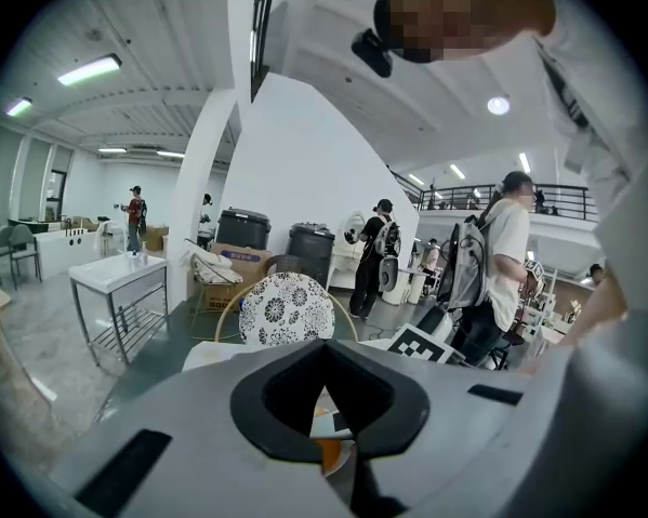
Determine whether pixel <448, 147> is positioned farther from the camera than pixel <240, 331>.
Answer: Yep.
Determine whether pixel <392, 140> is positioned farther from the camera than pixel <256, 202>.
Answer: Yep.
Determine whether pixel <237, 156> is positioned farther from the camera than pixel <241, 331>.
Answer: Yep.
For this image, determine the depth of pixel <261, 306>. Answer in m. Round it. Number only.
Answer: 0.6
